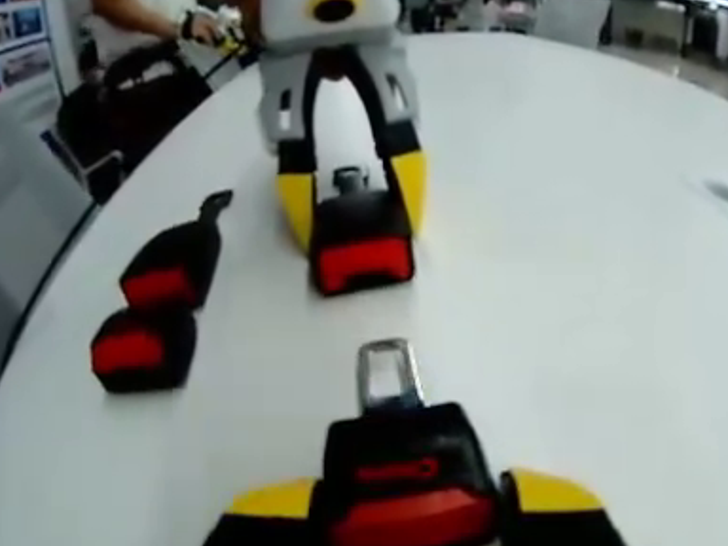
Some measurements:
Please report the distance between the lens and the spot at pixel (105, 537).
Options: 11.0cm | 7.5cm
11.0cm
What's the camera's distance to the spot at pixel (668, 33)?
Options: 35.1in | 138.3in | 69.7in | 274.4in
138.3in
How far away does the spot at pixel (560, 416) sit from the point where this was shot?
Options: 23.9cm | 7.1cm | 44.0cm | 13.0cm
13.0cm
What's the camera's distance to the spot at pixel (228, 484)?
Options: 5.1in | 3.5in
5.1in
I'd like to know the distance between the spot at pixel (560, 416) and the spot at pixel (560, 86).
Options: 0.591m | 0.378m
0.591m
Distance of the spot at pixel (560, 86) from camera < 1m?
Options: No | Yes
Yes
